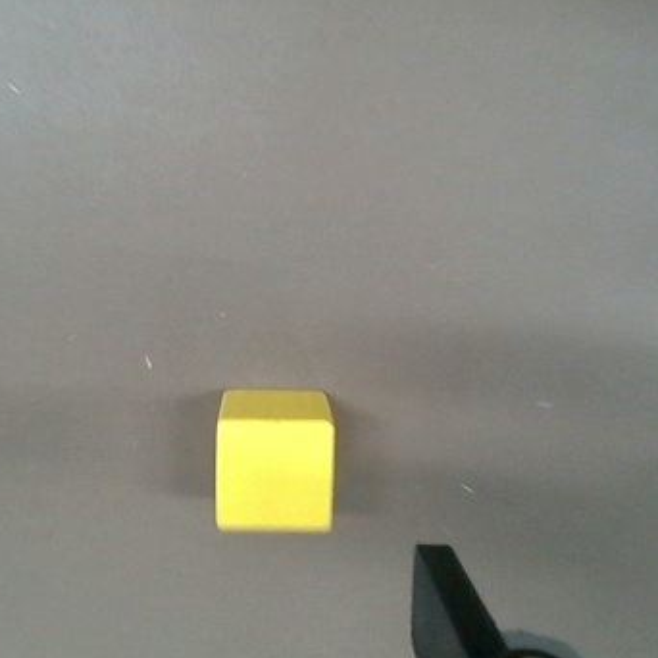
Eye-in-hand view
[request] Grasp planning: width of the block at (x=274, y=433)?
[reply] Somewhere near 4.9 cm.
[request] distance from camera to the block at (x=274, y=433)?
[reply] Approximately 30.9 cm.
